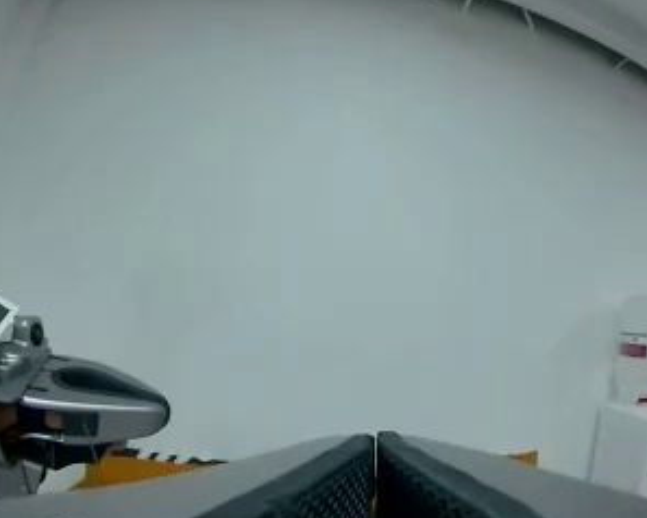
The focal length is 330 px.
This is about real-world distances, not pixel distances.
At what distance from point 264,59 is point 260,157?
47.0 cm

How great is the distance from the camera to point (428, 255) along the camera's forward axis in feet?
4.014

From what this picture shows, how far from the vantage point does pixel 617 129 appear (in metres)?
1.359

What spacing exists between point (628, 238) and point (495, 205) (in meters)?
0.843

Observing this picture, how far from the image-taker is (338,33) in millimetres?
1342

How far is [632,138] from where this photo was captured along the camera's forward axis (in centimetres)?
136.0

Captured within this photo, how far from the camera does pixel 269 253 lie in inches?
47.44

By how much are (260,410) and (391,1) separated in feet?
6.330

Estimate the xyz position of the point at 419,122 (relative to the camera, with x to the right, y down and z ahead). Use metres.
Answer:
(0.393, -0.580, 1.296)

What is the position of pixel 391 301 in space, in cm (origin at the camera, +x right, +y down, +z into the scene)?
(24.9, 15.9, 119.6)

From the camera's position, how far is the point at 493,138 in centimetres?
130.4

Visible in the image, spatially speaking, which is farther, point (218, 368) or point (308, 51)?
point (308, 51)

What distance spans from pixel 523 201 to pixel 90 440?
1544mm

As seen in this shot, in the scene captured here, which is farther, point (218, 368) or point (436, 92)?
point (436, 92)

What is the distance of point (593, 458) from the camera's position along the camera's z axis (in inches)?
43.41

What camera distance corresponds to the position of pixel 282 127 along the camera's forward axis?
1271 millimetres

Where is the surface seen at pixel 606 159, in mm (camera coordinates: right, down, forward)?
(1469, -545, 1326)

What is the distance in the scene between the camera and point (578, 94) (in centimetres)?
137.1

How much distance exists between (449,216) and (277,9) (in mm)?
1243

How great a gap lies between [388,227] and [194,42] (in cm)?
119.5
